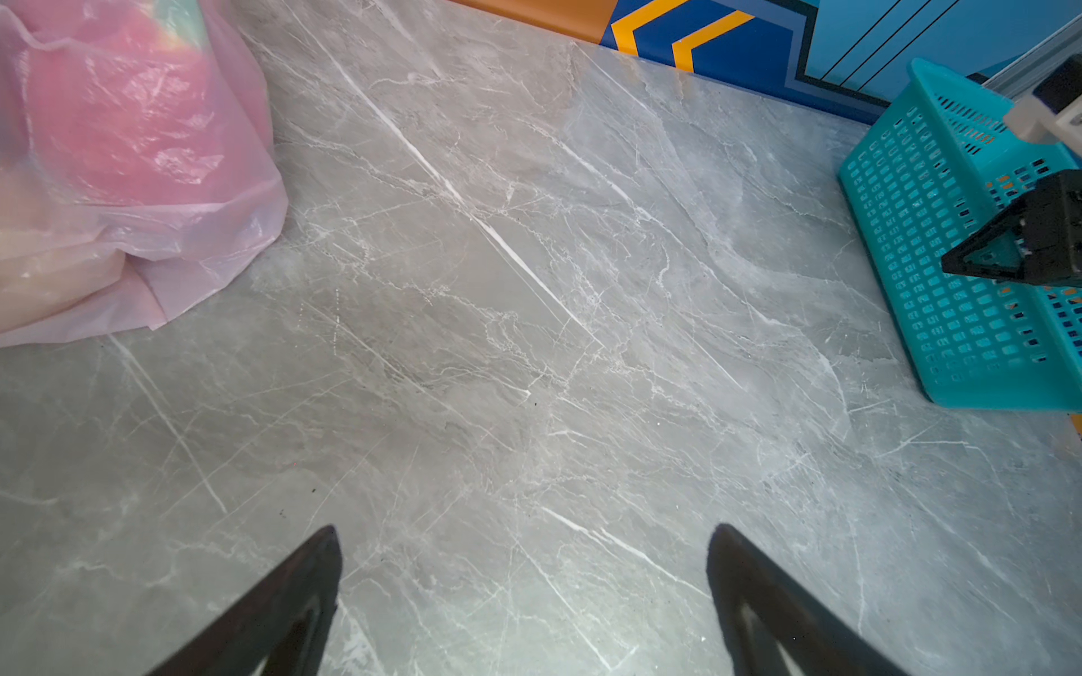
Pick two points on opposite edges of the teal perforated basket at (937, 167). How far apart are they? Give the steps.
Actual size ≈ 34.9 cm
Edges: (953, 72), (968, 407)
Size in the image = √((968 - 953)² + (407 - 72)²) = 335 px
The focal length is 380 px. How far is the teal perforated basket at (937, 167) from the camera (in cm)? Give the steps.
Distance from the camera = focal length × actual size / size in the image = 380 × 34.9 / 335 = 39.6 cm
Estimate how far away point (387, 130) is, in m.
0.293
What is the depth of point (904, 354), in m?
0.391
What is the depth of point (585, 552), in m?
0.231
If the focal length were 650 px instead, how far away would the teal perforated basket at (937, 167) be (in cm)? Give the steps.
Distance from the camera = focal length × actual size / size in the image = 650 × 34.9 / 335 = 67.7 cm
